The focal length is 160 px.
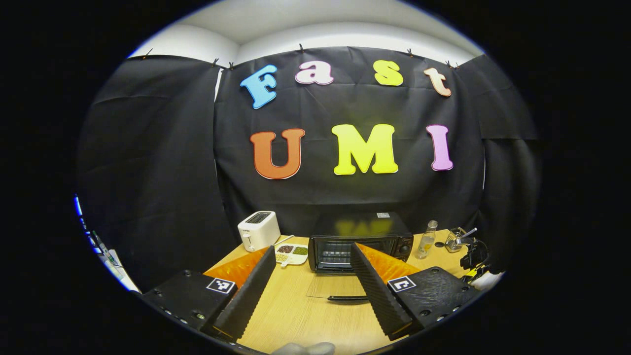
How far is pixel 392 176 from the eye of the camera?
72.6cm

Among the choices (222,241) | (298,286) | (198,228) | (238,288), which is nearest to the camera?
(238,288)

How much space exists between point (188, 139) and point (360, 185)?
91.9cm

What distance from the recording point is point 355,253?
0.426 feet

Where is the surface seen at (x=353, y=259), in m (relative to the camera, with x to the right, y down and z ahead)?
(0.038, 0.087, 0.132)

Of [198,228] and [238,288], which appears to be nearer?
[238,288]

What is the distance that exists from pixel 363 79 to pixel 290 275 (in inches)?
44.68

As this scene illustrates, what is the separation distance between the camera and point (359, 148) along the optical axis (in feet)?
2.507

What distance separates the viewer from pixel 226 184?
0.800 metres

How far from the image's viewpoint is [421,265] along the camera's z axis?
0.396 m

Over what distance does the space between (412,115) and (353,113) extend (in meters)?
0.354

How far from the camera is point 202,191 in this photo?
26.21 inches

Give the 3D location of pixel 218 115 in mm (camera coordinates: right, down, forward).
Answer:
(-581, -450, 751)

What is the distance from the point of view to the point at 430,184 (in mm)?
676

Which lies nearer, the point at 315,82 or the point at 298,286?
the point at 298,286

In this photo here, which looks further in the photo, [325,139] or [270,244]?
[325,139]

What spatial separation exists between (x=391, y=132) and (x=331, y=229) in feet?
2.123

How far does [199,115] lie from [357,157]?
2.961 feet

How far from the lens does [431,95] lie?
2.052ft

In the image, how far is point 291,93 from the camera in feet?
2.543

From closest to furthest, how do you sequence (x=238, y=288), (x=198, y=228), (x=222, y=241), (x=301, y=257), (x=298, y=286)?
(x=238, y=288)
(x=298, y=286)
(x=301, y=257)
(x=198, y=228)
(x=222, y=241)

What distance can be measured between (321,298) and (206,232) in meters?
0.676

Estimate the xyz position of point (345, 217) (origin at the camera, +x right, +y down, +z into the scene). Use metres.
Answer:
(0.114, 0.155, 0.555)
